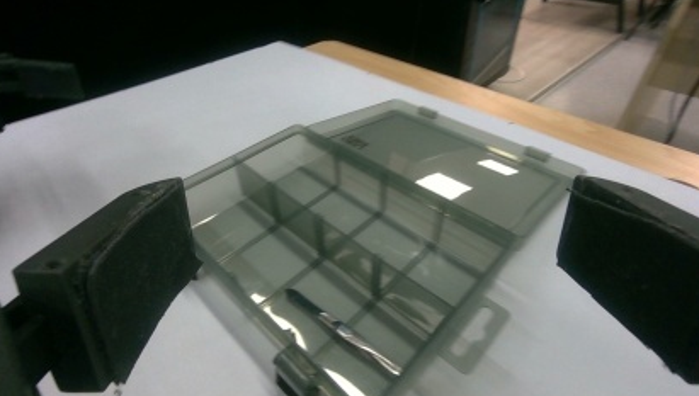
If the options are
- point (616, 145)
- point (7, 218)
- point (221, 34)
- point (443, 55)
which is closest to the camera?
point (7, 218)

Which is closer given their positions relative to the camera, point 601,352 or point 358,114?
point 601,352

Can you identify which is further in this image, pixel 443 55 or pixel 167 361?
pixel 443 55

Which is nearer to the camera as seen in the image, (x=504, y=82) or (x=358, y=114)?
(x=358, y=114)

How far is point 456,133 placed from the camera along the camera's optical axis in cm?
36.6

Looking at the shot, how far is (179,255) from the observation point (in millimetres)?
82

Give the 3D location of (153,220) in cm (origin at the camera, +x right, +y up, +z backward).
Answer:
(-3.9, -0.4, -7.3)

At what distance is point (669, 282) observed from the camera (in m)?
0.07

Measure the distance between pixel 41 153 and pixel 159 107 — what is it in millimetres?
124

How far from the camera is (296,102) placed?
43.2 cm

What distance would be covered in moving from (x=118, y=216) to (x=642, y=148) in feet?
1.51

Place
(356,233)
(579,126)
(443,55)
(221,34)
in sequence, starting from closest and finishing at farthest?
(356,233) < (579,126) < (221,34) < (443,55)

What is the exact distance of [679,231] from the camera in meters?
0.06

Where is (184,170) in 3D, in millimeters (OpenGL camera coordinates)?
(-151, 25, -337)

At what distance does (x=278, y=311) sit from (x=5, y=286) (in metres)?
0.19

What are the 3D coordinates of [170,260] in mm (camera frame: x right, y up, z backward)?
(-38, -13, -78)

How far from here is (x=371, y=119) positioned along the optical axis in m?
0.38

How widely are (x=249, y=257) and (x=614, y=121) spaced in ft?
6.37

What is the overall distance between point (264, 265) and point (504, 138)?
0.26m

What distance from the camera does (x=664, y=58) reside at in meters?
1.17

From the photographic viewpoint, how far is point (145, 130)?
392 mm

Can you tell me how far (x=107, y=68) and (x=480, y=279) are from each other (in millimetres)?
680

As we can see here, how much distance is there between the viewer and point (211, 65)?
52.6 cm
